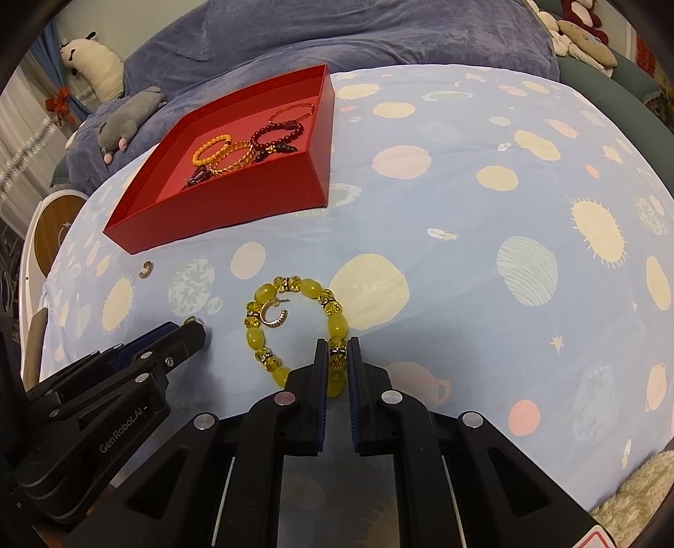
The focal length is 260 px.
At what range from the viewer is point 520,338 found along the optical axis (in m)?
0.112

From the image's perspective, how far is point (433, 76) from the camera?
0.923ft

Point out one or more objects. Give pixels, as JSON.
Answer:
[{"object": "gold hoop earring", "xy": [275, 317]}, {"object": "yellow bead bracelet", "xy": [261, 297]}]

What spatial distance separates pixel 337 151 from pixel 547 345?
0.222 meters

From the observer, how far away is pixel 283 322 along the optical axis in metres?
0.149

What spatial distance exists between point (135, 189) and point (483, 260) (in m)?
0.359

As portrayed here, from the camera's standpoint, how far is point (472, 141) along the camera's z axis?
0.623 ft

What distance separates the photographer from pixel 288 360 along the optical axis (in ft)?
0.453

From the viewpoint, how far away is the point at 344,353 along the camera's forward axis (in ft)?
0.426

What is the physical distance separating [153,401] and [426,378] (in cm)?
12.1

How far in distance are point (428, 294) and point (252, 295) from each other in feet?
0.354

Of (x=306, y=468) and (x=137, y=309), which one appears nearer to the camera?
(x=306, y=468)

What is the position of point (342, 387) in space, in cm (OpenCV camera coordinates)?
(0.2, 5.2, 12.4)

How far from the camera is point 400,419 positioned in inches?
2.57

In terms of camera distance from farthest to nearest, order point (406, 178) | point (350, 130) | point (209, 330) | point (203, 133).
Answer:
point (203, 133) → point (350, 130) → point (406, 178) → point (209, 330)

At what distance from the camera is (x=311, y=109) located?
10.66 inches

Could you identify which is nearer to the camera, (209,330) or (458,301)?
(458,301)

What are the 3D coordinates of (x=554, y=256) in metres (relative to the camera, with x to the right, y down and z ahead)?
(0.140, -0.017, 0.125)
